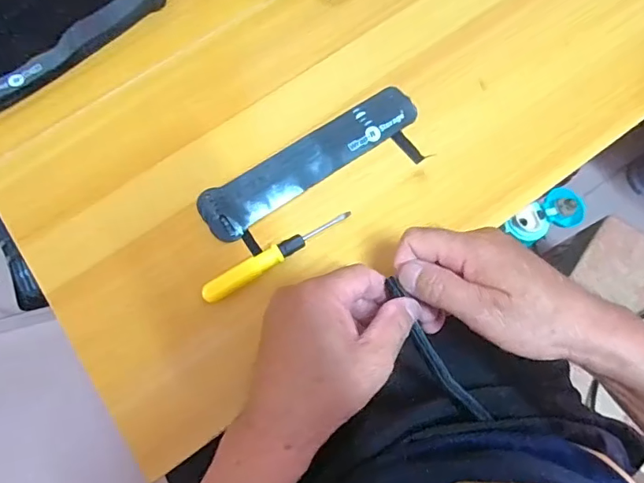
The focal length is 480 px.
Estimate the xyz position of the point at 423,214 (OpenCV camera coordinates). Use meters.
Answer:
(0.084, -0.022, 0.398)

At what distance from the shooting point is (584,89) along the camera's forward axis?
17.00 inches

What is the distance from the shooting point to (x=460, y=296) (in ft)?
0.950

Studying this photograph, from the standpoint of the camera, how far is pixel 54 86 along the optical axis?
42.6 cm

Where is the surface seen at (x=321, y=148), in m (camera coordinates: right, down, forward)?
(0.000, -0.080, 0.415)

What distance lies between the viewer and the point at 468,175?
409mm

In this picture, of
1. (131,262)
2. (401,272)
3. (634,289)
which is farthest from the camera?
(634,289)

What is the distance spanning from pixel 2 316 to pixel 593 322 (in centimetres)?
94.9

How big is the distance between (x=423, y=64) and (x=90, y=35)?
11.81 inches

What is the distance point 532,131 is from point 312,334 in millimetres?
280

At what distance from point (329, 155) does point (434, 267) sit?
0.499 feet

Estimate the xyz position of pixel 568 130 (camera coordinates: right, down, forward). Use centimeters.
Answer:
(21.6, -9.7, 42.3)

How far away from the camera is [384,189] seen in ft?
1.327

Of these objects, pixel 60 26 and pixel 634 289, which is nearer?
pixel 60 26

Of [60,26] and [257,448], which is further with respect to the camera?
[60,26]

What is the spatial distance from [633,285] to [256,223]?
53.8 centimetres

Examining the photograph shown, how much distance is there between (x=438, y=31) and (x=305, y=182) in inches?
7.39

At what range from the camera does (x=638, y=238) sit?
0.666 meters

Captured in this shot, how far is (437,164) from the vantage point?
0.410m

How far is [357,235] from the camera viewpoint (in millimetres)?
393

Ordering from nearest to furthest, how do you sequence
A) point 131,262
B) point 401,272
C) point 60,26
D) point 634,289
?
point 401,272, point 131,262, point 60,26, point 634,289

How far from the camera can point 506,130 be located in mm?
422

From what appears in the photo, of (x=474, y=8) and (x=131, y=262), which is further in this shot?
(x=474, y=8)
